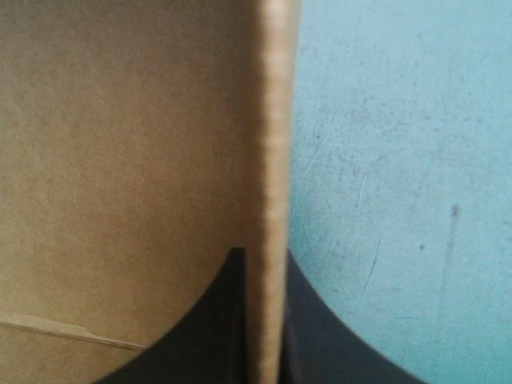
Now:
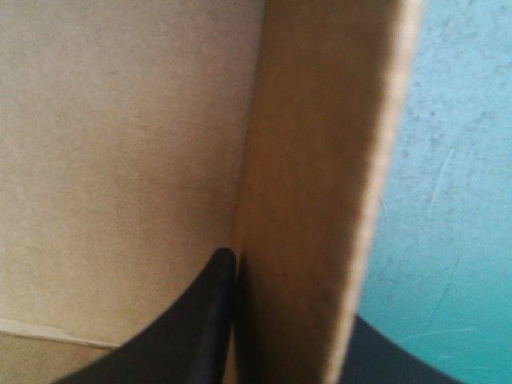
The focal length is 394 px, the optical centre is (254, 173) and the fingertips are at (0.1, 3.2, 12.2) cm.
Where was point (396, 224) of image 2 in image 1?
[339, 220]
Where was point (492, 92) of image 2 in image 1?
[383, 144]
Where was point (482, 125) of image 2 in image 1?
[380, 162]
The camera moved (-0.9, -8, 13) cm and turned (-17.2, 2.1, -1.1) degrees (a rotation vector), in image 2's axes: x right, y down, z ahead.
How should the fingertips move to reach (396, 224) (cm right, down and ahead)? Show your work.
In image 1: (339, 220)
Lens distortion: small
With the camera's turn undone = (339, 220) rotated by (17.2, -2.1, 1.1) degrees = (325, 102)
Disparity in y = 102 - 224 = -122 px
Pixels from centre = 102 - 173 = -71 px
Depth = (focal length * move down - pixels from centre * move ahead) / disparity = (394 * (-8) - (-71) * 13) / (-122) = (-3152 - (-923)) / (-122) = -2229 / (-122) = 18.3 cm
Right of the camera = (x - centre x) * depth / focal length = (396 - 254) * 18.3 / 394 = 6.6 cm
Down from the camera = (y - centre y) * depth / focal length = (224 - 173) * 18.3 / 394 = 2.4 cm
From the fingertips = (right, down, depth) - fingertips = (6.6, 2.4, 18.3) - (0.1, 3.2, 12.2) = (6.5, -0.8, 6.1) cm
If I closed now, would that point be between the fingertips? no
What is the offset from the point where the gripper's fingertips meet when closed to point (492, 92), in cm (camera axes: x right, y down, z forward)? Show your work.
In image 1: (383, 144)
Lens distortion: small
With the camera's turn undone = (383, 144) rotated by (17.2, -2.1, 1.1) degrees = (377, 22)
Disparity in x = 377 - 492 = -115 px
Pixels from centre = 377 - 254 = 123 px
Depth = (focal length * move right - pixels from centre * move ahead) / disparity = (394 * (-0.9) - 123 * 13) / (-115) = (-354.6 - 1599) / (-115) = -1953.6 / (-115) = 17.0 cm
Right of the camera ~ 10.1 cm
Down from the camera ~ -3.5 cm
From the fingertips = (right, down, depth) - fingertips = (10.1, -3.5, 17.0) - (0.1, 3.2, 12.2) = (10.0, -6.7, 4.8) cm
If I closed now, would that point be between the fingertips? no
